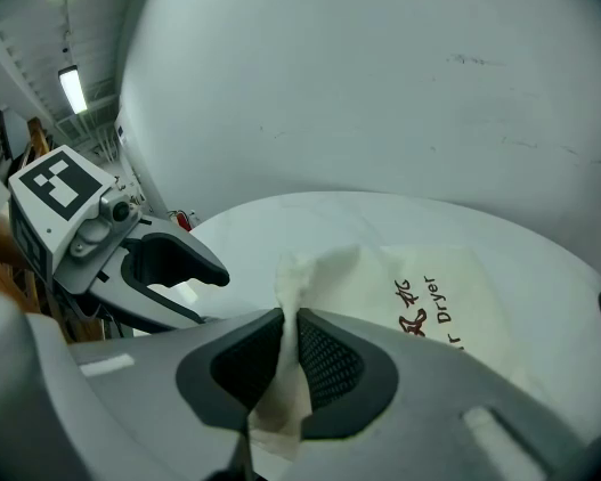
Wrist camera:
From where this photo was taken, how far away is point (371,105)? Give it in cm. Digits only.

30.5

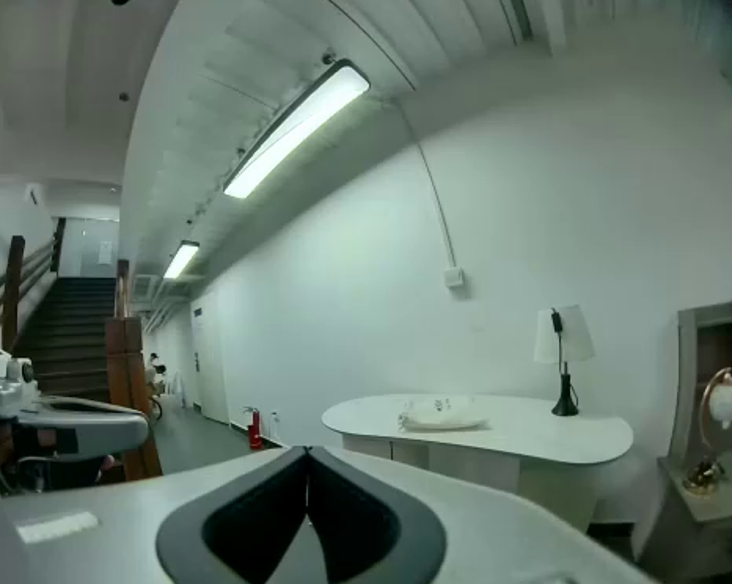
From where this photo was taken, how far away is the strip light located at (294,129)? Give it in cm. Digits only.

114.3

